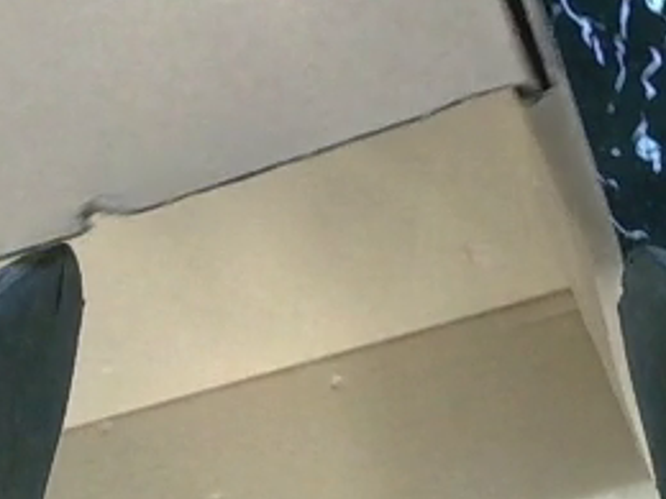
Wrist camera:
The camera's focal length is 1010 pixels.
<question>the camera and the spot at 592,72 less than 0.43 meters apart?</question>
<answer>yes</answer>
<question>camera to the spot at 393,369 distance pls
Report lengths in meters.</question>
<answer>0.304 meters</answer>
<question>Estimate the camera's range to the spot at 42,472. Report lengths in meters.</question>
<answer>0.137 meters</answer>
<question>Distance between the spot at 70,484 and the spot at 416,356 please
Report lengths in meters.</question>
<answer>0.117 meters</answer>
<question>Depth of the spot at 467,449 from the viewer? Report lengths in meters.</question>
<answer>0.289 meters</answer>
